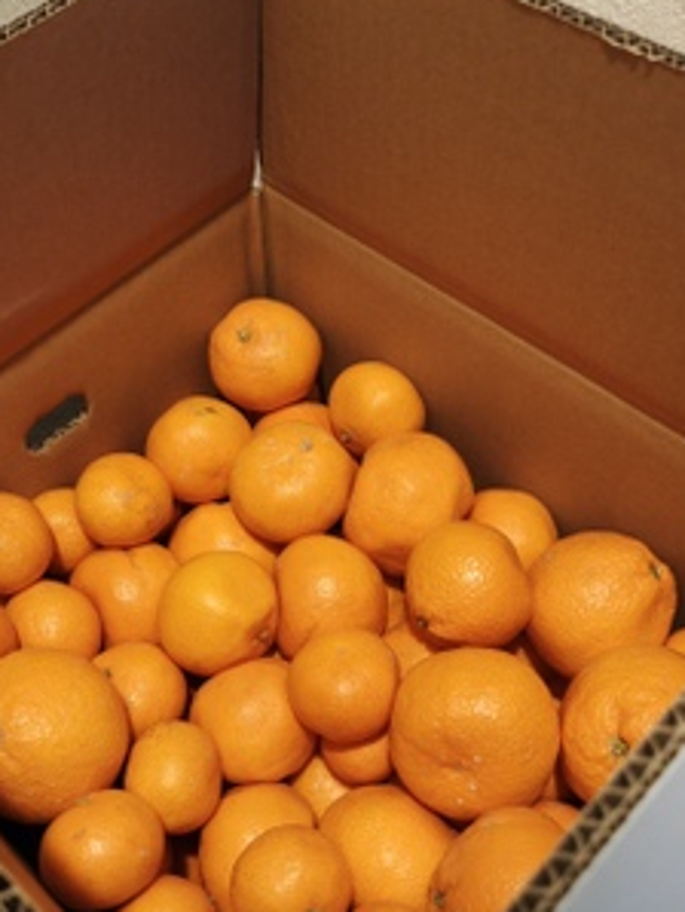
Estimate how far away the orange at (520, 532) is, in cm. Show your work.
Opposite edges: (480, 490), (545, 551)
True size ≈ 4.7 cm
Size in pixels = √((545 - 480)² + (551 - 490)²) = 89 px
Focal length ≈ 970 px
Distance = focal length · true size / size in pixels = 970 · 4.7 / 89 = 51.2 cm
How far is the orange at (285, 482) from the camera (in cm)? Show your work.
Opposite edges: (229, 481), (353, 481)
True size ≈ 6.9 cm
Size in pixels = 353 - 229 = 124 px
Distance = focal length · true size / size in pixels = 970 · 6.9 / 124 = 54.0 cm
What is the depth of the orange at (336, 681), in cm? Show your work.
Opposite edges: (343, 629), (343, 747)
True size ≈ 5.6 cm
Size in pixels = 747 - 629 = 118 px
Distance = focal length · true size / size in pixels = 970 · 5.6 / 118 = 46.0 cm
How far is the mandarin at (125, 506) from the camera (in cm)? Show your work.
Opposite edges: (75, 500), (174, 500)
True size ≈ 5.3 cm
Size in pixels = 174 - 75 = 99 px
Distance = focal length · true size / size in pixels = 970 · 5.3 / 99 = 51.9 cm
